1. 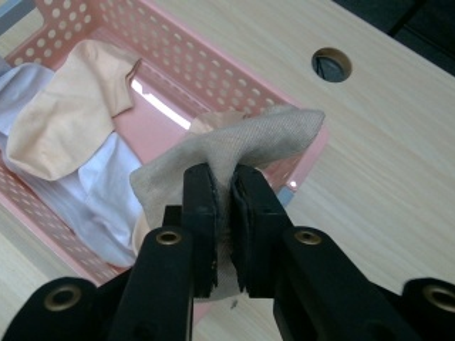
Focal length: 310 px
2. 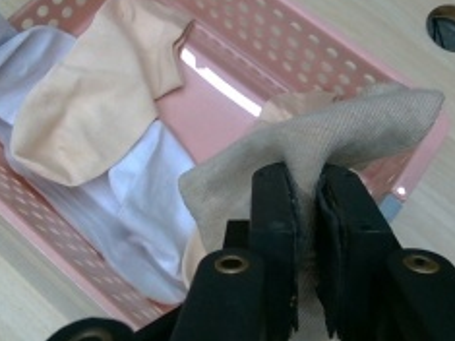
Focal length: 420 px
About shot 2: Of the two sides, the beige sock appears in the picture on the left.
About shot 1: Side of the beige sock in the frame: left.
